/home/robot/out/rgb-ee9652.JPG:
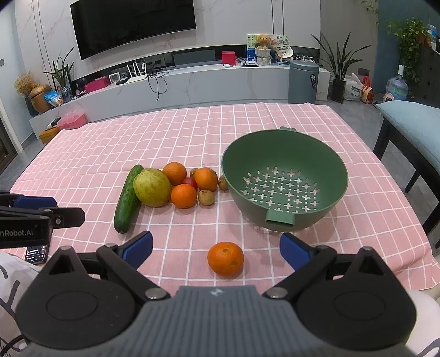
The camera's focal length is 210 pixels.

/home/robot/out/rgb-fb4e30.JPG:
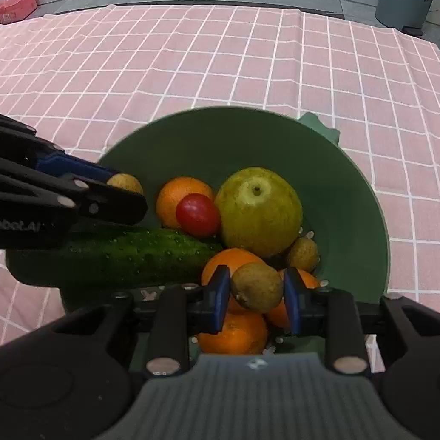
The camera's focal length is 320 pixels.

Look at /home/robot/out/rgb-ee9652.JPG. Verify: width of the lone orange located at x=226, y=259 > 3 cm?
Yes
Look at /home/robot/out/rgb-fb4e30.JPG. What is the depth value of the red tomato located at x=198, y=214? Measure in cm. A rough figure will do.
18
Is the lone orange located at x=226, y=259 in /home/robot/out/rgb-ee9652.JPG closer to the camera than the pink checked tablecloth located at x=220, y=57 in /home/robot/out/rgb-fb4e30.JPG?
Yes
